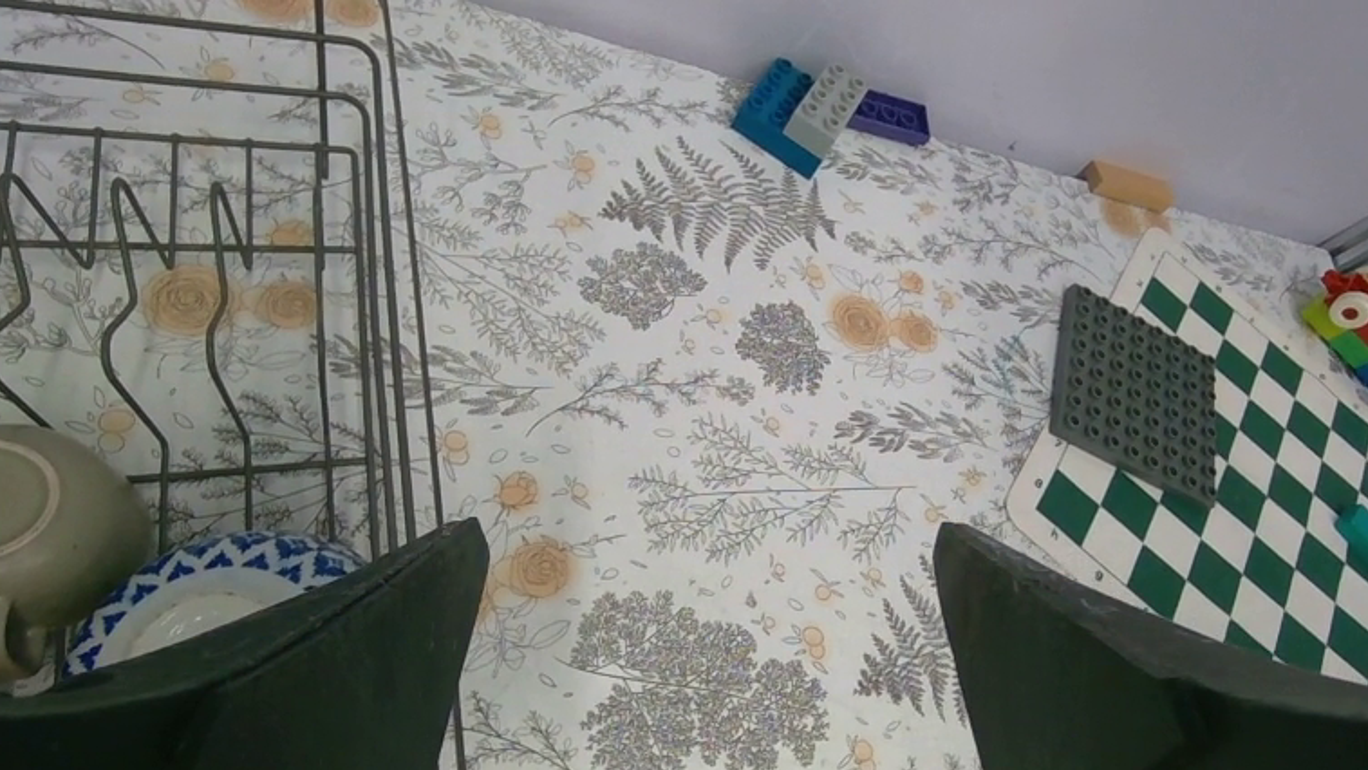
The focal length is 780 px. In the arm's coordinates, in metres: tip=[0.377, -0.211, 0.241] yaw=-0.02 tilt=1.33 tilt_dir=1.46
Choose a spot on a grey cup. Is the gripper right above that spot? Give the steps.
Grey cup: pixel (24, 525)
Where the gripper would land: (531, 691)
Gap right in the picture ≈ -0.171 m
Gap up in the picture ≈ 0.032 m
Picture right, in the arm's axes = (cos(yaw), sin(yaw)) = (cos(-0.02), sin(-0.02)) = (1.000, -0.020)
Picture up, in the arm's axes = (-sin(yaw), cos(yaw)) = (0.020, 1.000)
Move = gap right × picture right + gap up × picture up = -0.171 × (1.000, -0.020) + 0.032 × (0.020, 1.000) = (-0.170, 0.035) m
Goal = tip + move = (0.377, -0.211) + (-0.170, 0.035) = (0.207, -0.176) m
Distance to move = √((-0.170)² + 0.035²) = 0.174 m
Lined up (within 0.02 m)? 0.174 ≥ 0.02, so no
